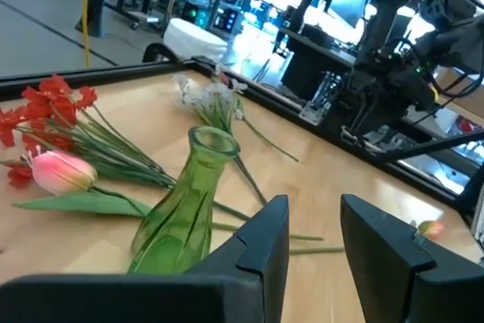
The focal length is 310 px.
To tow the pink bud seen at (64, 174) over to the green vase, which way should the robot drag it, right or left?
right

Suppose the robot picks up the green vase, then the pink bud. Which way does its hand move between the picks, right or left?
left

